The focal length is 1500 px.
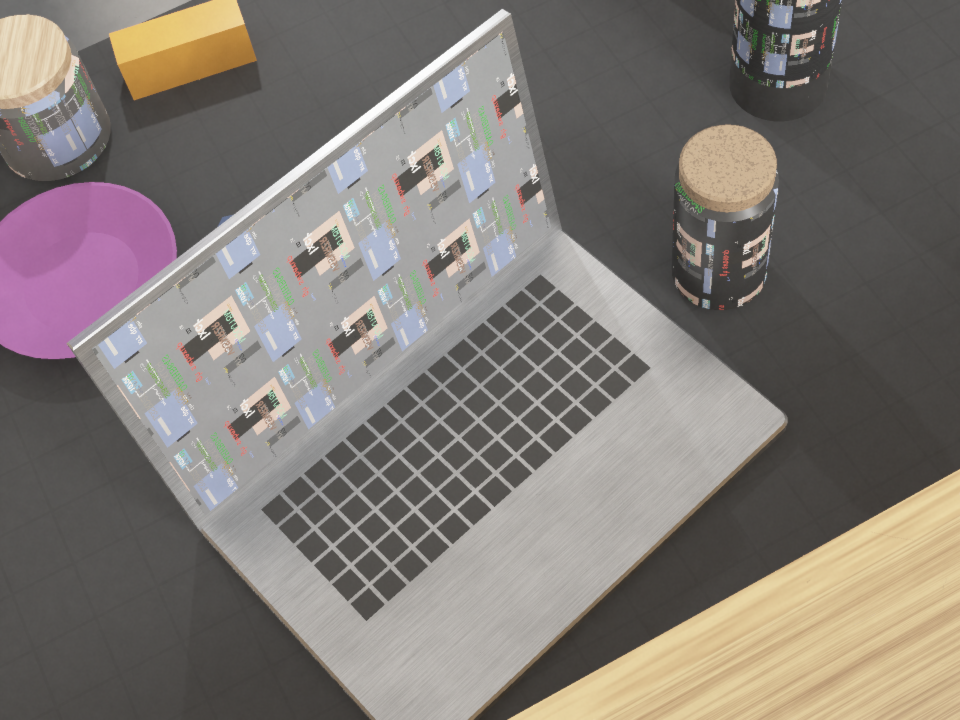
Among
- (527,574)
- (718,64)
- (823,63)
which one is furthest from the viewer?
(718,64)

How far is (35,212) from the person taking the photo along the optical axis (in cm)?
116.0

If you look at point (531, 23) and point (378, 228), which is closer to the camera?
point (378, 228)

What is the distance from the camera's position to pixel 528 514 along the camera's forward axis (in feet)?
3.290

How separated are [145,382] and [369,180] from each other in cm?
18.7

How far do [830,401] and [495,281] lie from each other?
25.3 centimetres

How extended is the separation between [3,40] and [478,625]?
570 millimetres

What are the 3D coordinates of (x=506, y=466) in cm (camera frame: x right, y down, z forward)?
(1.8, 7.2, 102.1)

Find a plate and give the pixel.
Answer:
[75,262]

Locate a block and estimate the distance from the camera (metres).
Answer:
(182, 47), 1.199 metres

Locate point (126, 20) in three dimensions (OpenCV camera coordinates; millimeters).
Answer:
(-512, -491, 2178)

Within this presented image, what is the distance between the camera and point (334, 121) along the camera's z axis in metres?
1.199

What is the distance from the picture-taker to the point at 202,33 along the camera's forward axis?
119.9 centimetres

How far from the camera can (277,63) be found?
1235 mm

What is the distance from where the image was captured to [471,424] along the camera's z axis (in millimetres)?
1040

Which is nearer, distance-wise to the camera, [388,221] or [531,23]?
[388,221]

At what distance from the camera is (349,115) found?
1201 mm

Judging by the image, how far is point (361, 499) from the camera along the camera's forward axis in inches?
40.11

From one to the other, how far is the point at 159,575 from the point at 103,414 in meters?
0.137
